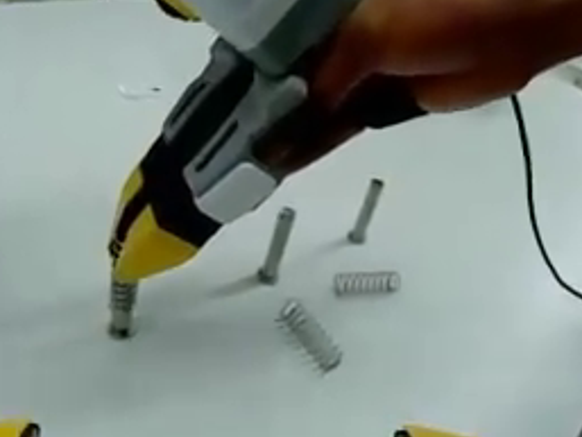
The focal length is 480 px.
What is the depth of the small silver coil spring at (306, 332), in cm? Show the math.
Real size ≈ 5.4 cm
Endpoints: (282, 305), (337, 366)
Apparent size = sqrt((337 - 282)^2 + (366 - 305)^2) = 82 px
Distance = focal length * real size / apparent size = 480 * 5.4 / 82 = 31.6 cm
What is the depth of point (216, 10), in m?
0.16
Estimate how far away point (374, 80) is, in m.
0.20
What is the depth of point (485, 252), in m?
0.42
